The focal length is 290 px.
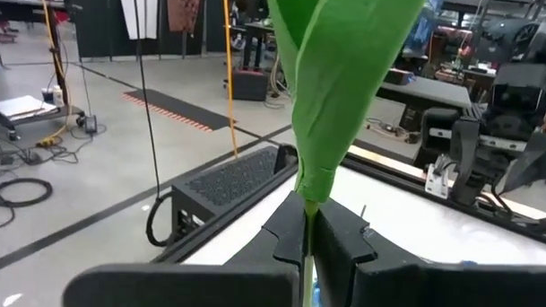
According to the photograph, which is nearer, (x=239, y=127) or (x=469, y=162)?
(x=469, y=162)

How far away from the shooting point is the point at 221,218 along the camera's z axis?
492mm

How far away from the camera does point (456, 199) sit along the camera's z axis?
2.174ft

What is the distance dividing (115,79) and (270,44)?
2.373 m

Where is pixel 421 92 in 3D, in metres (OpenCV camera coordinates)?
(0.631, -0.261, 1.217)

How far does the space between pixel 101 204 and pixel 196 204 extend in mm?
1136

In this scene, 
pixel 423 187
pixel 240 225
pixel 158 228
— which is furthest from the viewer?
pixel 158 228

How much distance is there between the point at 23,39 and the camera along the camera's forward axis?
13.805 ft

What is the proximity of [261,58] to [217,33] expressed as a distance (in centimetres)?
209.3

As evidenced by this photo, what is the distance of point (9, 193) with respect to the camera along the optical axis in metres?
1.784

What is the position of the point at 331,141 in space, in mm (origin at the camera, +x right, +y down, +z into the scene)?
(16, -3, 80)

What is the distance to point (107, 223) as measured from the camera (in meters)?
1.681

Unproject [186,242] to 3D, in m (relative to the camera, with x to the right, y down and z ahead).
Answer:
(-0.128, 0.133, 0.431)

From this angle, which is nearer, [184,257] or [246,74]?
[184,257]

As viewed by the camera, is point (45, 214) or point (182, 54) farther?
point (182, 54)

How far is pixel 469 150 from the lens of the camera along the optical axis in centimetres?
33.8

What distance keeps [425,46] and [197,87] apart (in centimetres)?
355.0

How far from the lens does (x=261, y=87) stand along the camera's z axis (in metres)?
4.222

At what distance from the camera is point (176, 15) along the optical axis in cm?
573.1

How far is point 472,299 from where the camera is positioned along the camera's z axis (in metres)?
0.034

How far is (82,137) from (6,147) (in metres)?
0.489

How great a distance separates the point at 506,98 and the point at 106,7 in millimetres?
5528

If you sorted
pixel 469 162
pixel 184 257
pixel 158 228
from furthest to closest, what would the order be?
pixel 158 228
pixel 184 257
pixel 469 162
